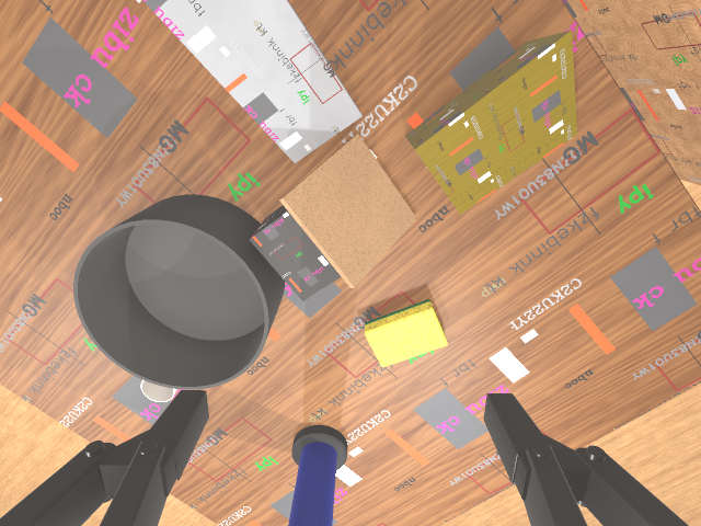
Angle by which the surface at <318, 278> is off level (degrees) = 0 deg
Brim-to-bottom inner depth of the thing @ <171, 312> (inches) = 3.9 inches
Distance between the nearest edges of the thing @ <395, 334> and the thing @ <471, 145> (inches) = 4.9 inches
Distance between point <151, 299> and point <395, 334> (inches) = 13.4 inches
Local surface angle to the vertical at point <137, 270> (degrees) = 90 deg
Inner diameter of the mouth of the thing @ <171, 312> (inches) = 8.3 inches
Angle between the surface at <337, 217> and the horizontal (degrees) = 41 deg
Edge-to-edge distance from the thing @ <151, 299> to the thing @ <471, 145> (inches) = 8.2 inches
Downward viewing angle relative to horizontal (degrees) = 66 deg
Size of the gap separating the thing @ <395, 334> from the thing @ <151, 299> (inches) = 4.7 inches
